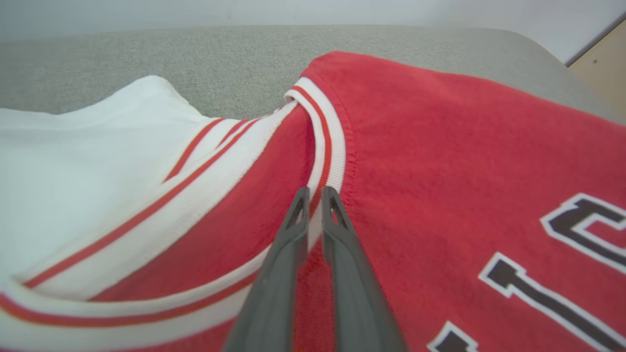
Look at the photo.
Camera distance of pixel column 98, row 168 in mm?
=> 115 mm.
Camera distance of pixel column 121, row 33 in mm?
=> 189 mm.
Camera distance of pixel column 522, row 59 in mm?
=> 301 mm.
